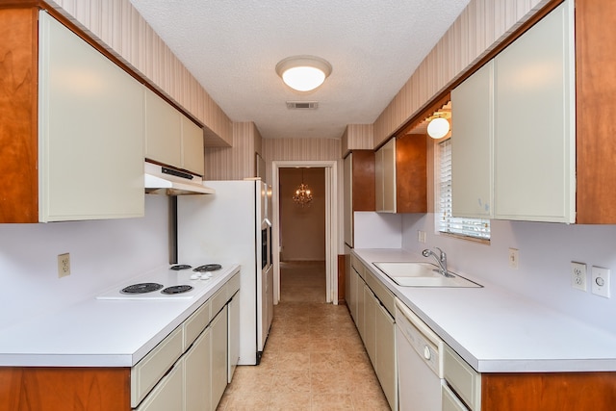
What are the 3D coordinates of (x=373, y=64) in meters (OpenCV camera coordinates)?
(0.47, -1.00, 2.12)

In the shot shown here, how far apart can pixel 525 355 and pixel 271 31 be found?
192 centimetres

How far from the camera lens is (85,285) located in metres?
1.67

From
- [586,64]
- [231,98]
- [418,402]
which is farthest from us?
[231,98]

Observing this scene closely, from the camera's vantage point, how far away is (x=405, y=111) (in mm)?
2430

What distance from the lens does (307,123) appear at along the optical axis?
3.61 meters

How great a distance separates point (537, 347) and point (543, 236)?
0.64 meters

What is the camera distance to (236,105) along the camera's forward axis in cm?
295

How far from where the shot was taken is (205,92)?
102 inches

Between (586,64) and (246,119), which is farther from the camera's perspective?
(246,119)

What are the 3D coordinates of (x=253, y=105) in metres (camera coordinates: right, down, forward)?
(-0.54, -0.99, 2.95)

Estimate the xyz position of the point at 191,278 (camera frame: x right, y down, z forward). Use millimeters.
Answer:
(-832, 520, 2129)

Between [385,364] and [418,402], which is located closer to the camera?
[418,402]

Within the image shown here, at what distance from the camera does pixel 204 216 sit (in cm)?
272

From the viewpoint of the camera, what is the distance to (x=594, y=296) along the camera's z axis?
122cm

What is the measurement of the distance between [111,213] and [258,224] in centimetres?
144

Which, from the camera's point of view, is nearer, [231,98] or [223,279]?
[223,279]

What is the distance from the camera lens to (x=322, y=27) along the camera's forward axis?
169 centimetres

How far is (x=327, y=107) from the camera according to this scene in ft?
9.94

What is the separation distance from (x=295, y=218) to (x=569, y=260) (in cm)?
710

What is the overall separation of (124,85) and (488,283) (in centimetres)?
240

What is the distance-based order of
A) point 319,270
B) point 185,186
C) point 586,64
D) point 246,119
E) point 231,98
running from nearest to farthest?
point 586,64 → point 185,186 → point 231,98 → point 246,119 → point 319,270

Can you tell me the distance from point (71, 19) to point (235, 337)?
92.4 inches
